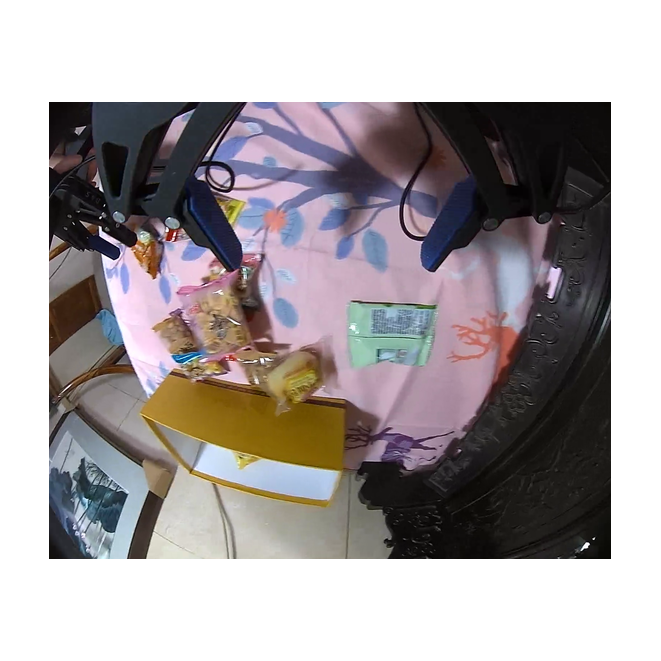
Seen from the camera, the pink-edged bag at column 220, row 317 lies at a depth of 221 mm.
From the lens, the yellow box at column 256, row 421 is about 277 mm away.
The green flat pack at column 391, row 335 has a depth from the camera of 252 mm.
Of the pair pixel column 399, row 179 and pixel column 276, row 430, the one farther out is pixel column 276, row 430.
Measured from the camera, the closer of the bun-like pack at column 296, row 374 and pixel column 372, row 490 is the bun-like pack at column 296, row 374.
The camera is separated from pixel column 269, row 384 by 268 mm.
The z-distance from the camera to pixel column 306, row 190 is 192 mm.
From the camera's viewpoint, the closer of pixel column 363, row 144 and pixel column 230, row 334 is pixel column 363, row 144.
